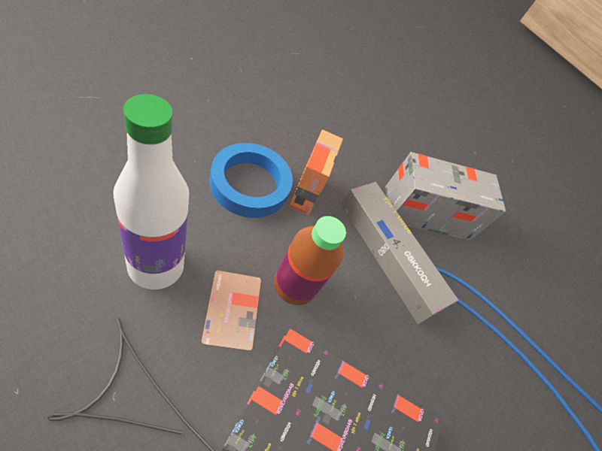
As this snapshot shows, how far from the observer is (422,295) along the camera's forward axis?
483 millimetres

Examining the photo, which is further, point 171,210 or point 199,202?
point 199,202

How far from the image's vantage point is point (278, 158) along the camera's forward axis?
1.819 feet

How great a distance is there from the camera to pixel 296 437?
0.37m

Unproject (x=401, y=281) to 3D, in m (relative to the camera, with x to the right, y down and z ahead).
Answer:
(0.127, 0.071, 0.506)

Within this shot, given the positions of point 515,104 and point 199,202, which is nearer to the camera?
point 199,202

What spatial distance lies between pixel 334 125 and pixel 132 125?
44.5 centimetres

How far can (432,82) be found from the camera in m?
0.81

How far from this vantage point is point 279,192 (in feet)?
1.72

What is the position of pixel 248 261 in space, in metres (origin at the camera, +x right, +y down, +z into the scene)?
(-0.063, 0.043, 0.486)

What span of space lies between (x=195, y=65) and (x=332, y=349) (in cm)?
48.7

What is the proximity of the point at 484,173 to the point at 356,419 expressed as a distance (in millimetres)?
380

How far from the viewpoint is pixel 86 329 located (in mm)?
397

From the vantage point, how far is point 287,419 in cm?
37.9

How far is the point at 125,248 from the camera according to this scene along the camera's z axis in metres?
0.38

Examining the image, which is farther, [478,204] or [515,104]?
[515,104]

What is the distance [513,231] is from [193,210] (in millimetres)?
498
